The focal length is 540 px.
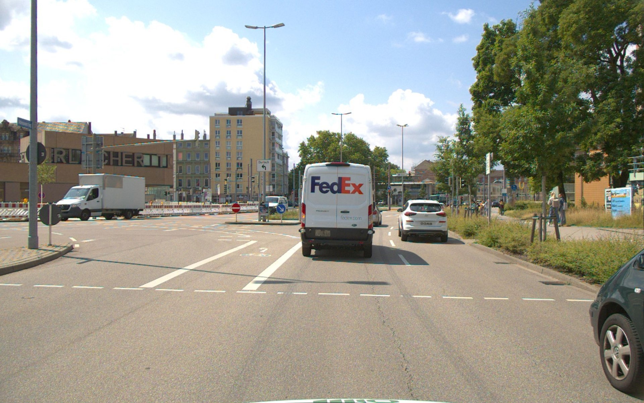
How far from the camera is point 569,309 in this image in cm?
824

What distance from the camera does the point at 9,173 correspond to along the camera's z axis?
48.9 metres

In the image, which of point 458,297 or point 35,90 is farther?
point 35,90

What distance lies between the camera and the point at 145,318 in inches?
275

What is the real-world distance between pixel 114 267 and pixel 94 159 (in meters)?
32.4

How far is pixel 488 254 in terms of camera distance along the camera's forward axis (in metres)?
17.0

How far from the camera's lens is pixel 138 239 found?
19.9 meters

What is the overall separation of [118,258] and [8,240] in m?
6.70

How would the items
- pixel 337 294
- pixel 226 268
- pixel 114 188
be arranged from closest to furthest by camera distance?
pixel 337 294
pixel 226 268
pixel 114 188

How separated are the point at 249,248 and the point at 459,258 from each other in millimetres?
6627

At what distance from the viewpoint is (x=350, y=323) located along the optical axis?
7019mm

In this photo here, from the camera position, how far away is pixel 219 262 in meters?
13.4

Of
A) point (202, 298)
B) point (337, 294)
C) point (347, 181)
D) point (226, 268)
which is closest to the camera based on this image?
point (202, 298)

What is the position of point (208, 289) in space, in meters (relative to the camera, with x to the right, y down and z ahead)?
(-2.04, 1.50, 9.31)

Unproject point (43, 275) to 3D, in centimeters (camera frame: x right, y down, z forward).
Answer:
(-554, 144, 1058)

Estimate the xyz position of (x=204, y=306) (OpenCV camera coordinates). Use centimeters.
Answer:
(-181, 151, 795)

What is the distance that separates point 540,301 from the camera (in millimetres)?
8816

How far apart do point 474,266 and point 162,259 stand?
26.1ft

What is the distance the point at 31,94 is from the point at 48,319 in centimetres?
950

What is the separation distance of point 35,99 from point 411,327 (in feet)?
39.9

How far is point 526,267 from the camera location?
1355cm

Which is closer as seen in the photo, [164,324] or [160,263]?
[164,324]
